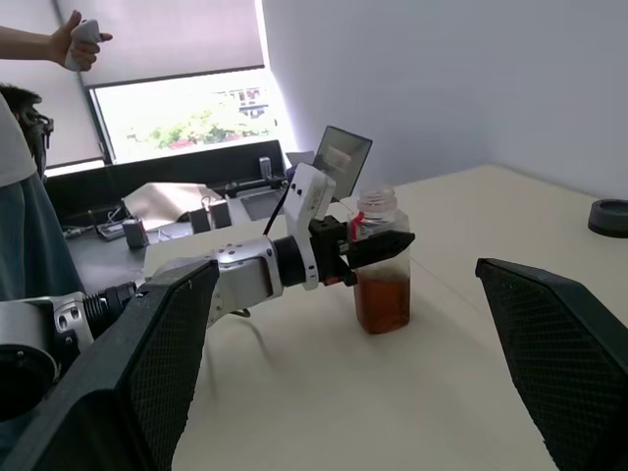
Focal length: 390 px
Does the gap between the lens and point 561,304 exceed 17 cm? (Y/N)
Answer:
N.
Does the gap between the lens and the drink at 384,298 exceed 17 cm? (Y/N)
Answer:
Y.
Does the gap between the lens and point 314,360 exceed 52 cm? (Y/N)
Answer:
N.
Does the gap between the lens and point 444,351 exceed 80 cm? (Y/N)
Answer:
N.
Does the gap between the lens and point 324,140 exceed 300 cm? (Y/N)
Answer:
N.
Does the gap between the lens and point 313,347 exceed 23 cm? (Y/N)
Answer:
Y.
